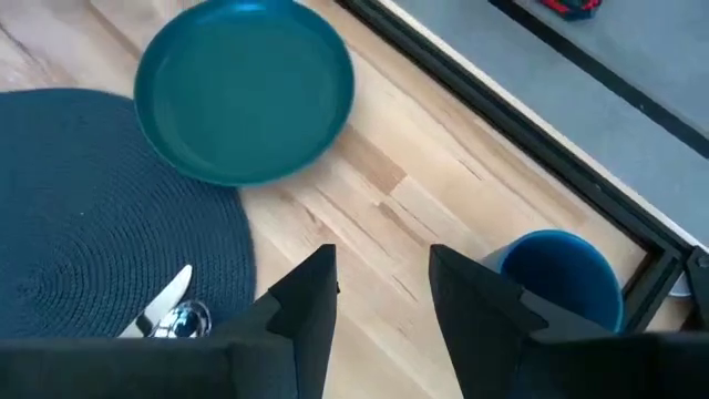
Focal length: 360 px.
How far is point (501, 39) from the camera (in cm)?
141.4
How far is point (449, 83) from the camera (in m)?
0.370
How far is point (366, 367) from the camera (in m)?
0.302
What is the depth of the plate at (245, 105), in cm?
33.9
